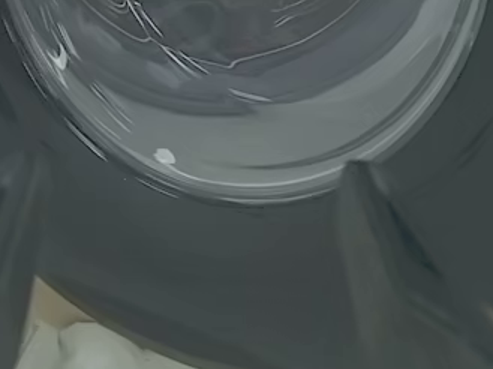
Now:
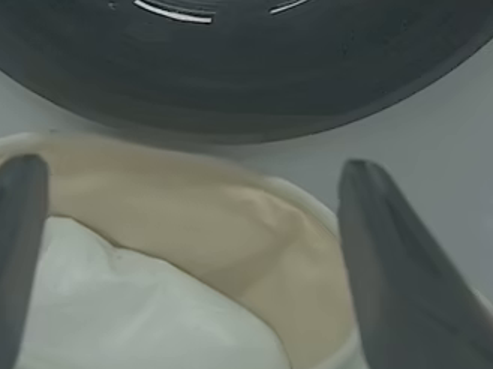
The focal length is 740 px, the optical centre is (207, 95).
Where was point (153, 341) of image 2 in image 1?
out of view
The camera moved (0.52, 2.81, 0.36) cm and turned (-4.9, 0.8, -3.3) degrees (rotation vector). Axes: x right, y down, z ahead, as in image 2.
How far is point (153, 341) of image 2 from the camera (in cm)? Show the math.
Match in image 1: out of view, so can't triangulate
Depth by eye ≈ 60.3 cm
